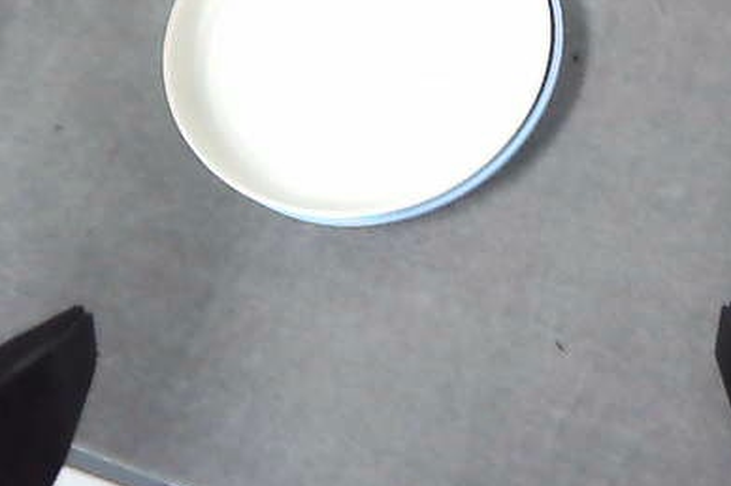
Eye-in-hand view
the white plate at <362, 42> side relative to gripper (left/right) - Left
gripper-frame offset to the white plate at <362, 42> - Left: 2.4 cm, then down: 5.2 cm, then forward: 34.9 cm
